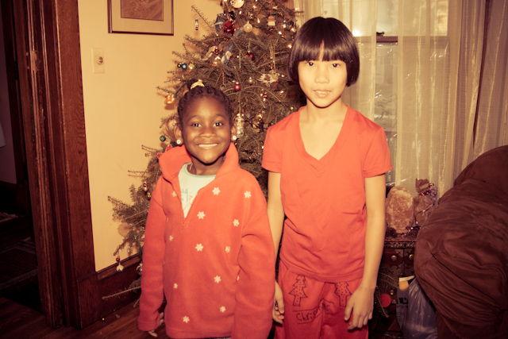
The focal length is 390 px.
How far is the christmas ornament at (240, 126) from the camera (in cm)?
184.0
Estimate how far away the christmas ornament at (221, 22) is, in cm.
196.2
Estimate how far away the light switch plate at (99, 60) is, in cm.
216.2
